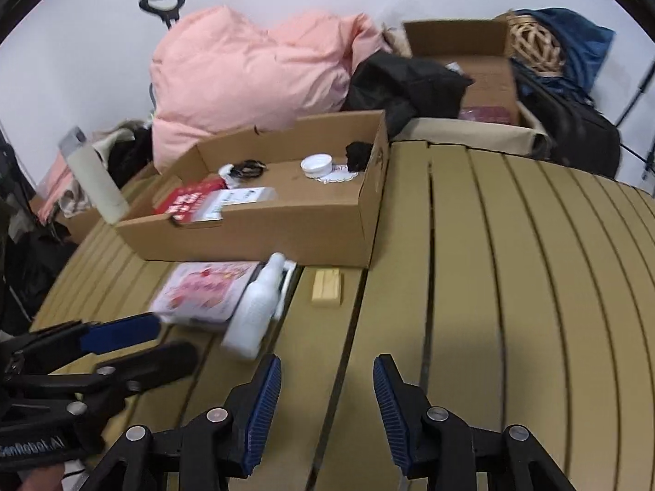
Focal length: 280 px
**Question:** If the red packet at pixel (190, 201) and the small yellow block at pixel (327, 286) swapped places, which way would the small yellow block at pixel (327, 286) have to move across the image, left or right?
a: left b: right
**Answer:** a

**Question:** Suppose the white jar is centered in the frame; which way should the camera turn to center the pink-printed packet at pixel (205, 294) instead, right or left?
a: left b: right
**Answer:** a

**Question:** A tray lid slides in from the camera's right side. Which is hidden first: the pink-printed packet at pixel (205, 294) or the white jar?
a: the pink-printed packet b: the white jar
**Answer:** b

**Question:** Sweeping upward from the bottom border of the picture, would the pink-printed packet at pixel (205, 294) be reached before the white jar?
a: no b: yes
**Answer:** b

**Question:** Moving straight from the camera at a steady speed, which of the white bottle at pixel (258, 307) or the white jar would be reached sooner?
a: the white bottle b: the white jar
**Answer:** a

